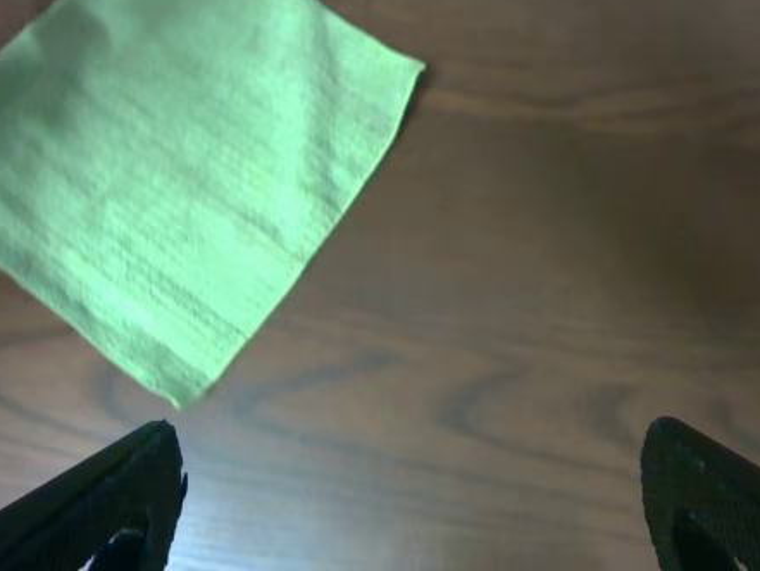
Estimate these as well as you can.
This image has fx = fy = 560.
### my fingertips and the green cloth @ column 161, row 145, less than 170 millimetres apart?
No

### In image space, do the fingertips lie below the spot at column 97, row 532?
No

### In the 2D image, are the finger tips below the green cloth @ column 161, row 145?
Yes

